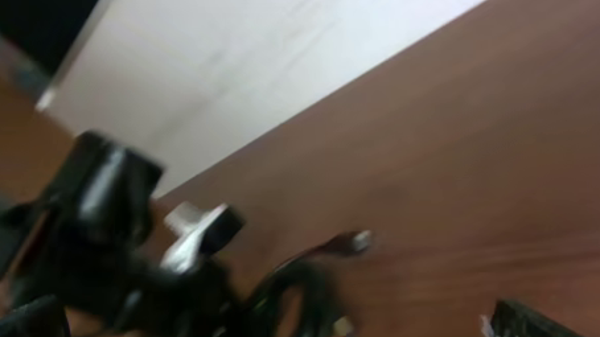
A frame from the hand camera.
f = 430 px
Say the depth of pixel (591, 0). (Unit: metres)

0.397 m.

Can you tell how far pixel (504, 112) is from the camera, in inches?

14.9 in.

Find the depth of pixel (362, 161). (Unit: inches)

19.6 in.

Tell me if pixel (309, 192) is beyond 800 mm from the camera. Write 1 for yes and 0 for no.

0

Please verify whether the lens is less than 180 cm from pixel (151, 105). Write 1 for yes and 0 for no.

1

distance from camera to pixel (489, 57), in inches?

17.9 in.

